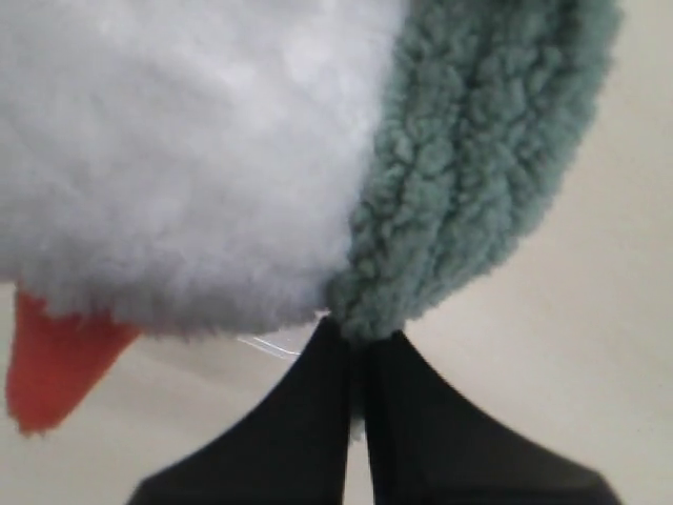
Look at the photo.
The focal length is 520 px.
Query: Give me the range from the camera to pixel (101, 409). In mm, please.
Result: Around 243 millimetres.
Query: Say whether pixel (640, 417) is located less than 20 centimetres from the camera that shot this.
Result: no
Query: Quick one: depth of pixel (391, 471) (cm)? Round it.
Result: Roughly 7 centimetres.
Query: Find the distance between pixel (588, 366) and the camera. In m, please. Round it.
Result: 0.36 metres or so.
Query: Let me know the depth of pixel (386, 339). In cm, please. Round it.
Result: 10 centimetres from the camera.
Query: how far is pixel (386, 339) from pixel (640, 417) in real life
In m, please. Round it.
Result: 0.37 metres
